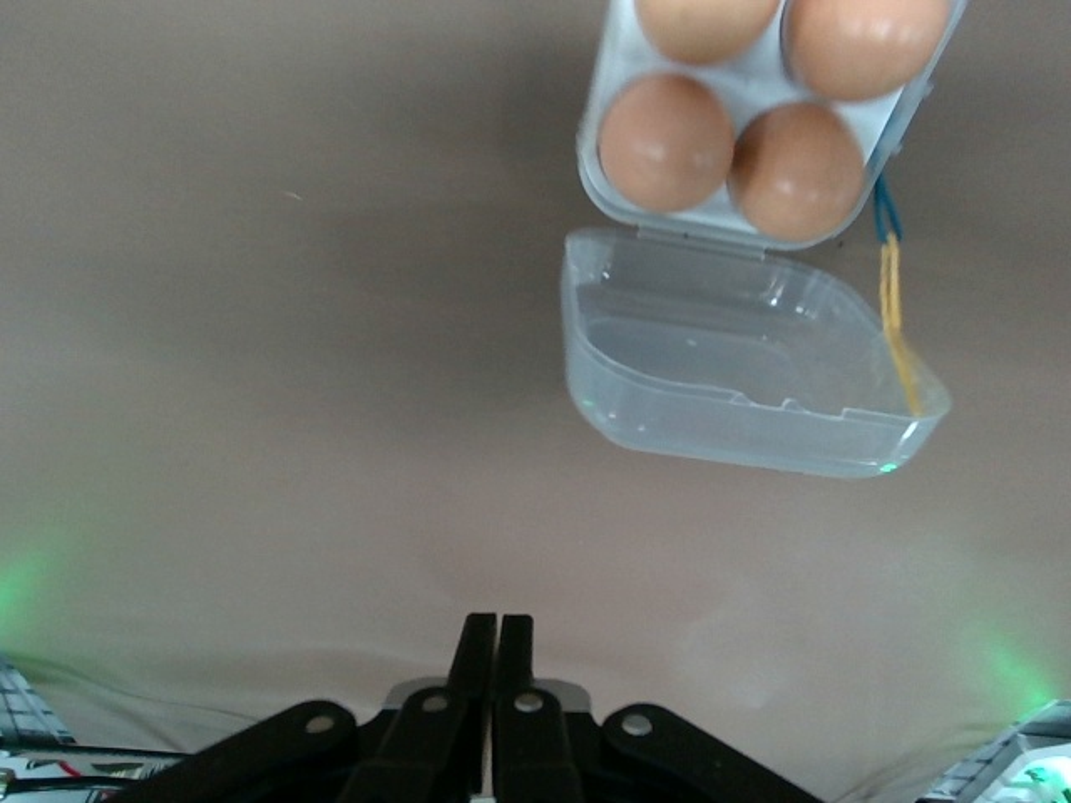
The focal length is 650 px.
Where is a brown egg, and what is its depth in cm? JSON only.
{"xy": [854, 49], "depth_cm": 18.1}
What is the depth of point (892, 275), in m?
0.277
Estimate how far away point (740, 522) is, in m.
0.387
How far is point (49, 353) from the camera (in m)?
0.310
